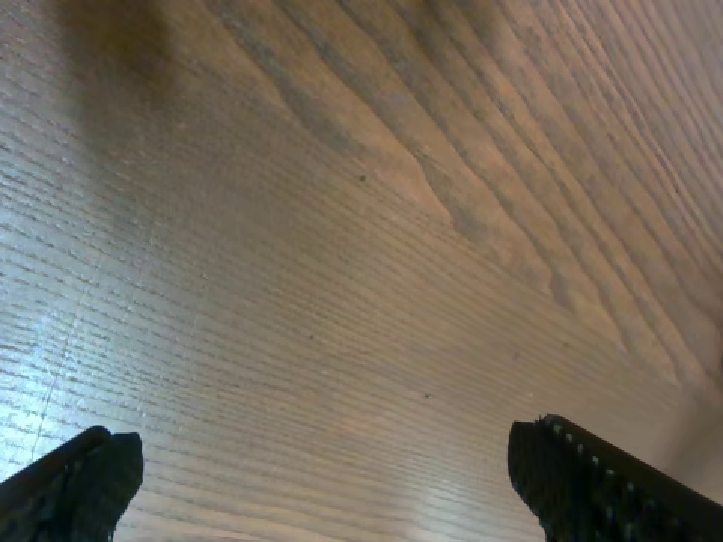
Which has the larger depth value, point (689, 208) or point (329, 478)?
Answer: point (689, 208)
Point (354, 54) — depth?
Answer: 16.6 cm
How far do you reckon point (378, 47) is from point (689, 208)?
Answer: 22.7 cm
